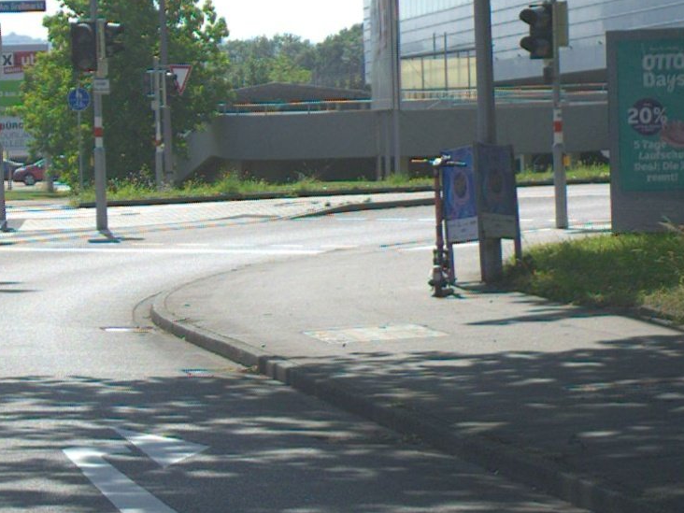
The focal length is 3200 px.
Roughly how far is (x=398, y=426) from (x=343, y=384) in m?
2.24

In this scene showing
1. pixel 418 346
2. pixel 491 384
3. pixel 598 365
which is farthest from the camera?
pixel 418 346

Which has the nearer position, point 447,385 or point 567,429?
point 567,429

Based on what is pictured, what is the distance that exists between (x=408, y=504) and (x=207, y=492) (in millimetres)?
969

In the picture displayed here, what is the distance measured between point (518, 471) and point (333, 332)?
9351 millimetres

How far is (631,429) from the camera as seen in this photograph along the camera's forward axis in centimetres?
1614

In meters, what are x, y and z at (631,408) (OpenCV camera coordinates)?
(1.56, 0.82, 17.46)

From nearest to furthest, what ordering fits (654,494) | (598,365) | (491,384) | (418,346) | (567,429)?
(654,494) → (567,429) → (491,384) → (598,365) → (418,346)

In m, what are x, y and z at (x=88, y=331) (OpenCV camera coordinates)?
(-2.13, 0.62, 26.88)

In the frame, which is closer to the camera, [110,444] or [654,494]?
[654,494]

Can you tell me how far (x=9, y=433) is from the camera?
1735 cm

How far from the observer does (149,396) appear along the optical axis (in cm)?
1985

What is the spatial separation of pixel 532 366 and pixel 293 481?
232 inches

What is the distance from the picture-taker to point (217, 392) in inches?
798

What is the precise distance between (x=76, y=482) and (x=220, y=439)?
2.45 m

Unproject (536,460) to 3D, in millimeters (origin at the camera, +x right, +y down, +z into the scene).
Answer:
(908, 941, 15021)

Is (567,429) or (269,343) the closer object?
(567,429)

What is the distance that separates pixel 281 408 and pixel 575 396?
1.85 meters

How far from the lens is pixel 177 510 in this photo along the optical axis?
13597 millimetres

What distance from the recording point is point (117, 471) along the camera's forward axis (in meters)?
15.2

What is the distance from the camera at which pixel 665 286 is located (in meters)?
26.3

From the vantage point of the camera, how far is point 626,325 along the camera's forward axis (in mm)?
23739

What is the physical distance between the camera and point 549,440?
1589cm
